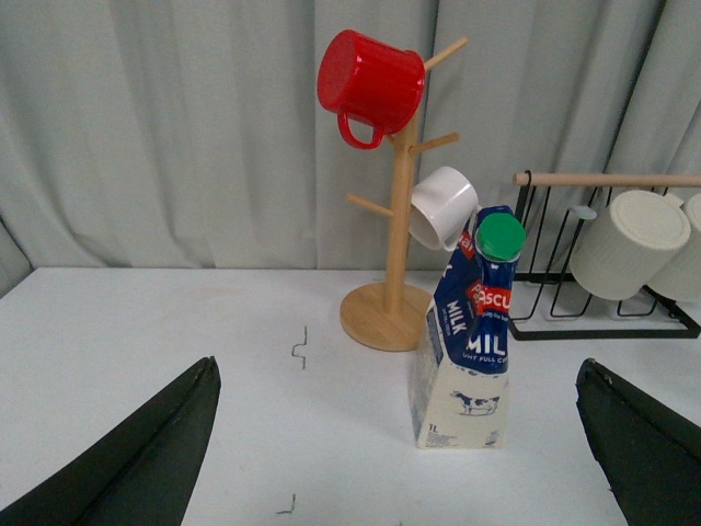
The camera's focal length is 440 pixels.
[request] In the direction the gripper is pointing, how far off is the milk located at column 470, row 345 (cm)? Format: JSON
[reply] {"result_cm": 15.9}
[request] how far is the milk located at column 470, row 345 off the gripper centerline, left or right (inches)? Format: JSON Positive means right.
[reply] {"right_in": 2.9}
